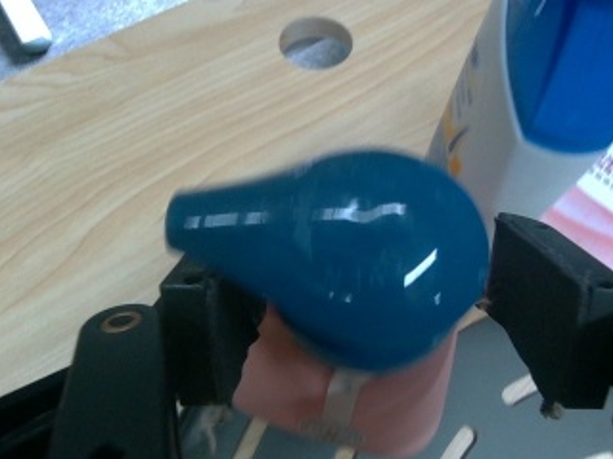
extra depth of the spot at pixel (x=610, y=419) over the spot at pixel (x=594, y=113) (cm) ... 10.0
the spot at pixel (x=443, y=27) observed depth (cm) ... 28.8
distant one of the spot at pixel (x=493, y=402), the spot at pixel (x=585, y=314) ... spot at pixel (x=493, y=402)
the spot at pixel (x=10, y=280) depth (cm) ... 21.8
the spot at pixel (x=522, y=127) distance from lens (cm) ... 8.8
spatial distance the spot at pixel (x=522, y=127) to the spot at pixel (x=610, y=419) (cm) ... 17.2
